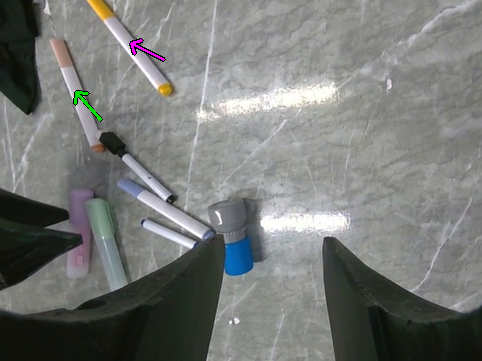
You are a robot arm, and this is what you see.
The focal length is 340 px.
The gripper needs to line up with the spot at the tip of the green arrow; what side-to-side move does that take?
21.6 cm left.
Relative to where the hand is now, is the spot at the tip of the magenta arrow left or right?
Left.
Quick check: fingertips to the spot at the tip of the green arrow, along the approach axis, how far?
About 23.4 cm.
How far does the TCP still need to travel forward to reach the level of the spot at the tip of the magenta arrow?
About 23.2 cm.
